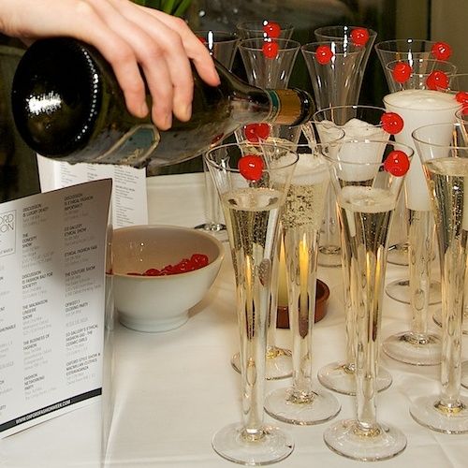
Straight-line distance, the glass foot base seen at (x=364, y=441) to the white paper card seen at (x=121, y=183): 1.5 feet.
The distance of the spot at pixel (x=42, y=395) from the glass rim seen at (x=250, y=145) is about 0.9 feet.
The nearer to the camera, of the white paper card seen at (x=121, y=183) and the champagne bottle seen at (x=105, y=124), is the champagne bottle.
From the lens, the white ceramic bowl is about 4.9 feet away.
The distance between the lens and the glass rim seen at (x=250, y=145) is 4.2 feet.
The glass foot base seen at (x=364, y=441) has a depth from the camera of 4.3 feet.
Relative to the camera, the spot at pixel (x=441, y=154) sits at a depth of 4.2 feet.
